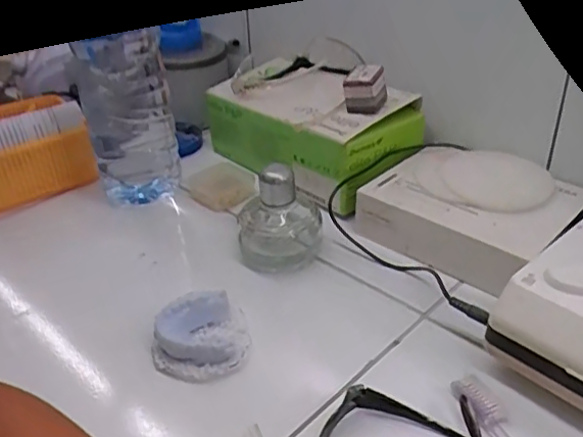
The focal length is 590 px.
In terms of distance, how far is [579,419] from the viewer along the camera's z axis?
37.5 cm

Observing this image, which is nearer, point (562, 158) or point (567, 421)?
point (567, 421)

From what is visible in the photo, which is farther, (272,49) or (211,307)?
(272,49)

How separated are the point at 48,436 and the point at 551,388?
1.004 feet

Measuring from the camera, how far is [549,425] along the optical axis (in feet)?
1.21

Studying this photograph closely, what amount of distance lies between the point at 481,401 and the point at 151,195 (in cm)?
40.7

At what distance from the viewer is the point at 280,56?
29.58 inches

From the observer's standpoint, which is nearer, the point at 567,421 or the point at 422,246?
the point at 567,421

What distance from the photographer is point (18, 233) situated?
60.8cm

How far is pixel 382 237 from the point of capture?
21.09 inches

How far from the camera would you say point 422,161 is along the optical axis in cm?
56.9

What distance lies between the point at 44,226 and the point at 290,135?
0.890ft

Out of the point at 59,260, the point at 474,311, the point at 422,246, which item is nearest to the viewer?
the point at 474,311

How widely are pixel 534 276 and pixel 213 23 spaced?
0.53 meters

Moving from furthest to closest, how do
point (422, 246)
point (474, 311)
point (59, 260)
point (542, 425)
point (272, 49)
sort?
point (272, 49) > point (59, 260) > point (422, 246) > point (474, 311) > point (542, 425)

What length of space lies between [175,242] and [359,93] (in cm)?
25.4

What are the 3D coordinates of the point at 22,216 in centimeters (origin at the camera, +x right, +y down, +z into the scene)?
(-27.5, -0.2, 60.8)

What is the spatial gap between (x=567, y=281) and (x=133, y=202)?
43.6 cm

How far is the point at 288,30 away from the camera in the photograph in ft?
2.42

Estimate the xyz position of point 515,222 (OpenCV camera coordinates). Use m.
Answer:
(0.184, 0.003, 0.489)

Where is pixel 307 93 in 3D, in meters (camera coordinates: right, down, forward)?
(0.018, -0.141, 0.669)

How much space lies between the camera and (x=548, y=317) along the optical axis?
0.37 meters

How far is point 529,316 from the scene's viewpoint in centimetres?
37.8
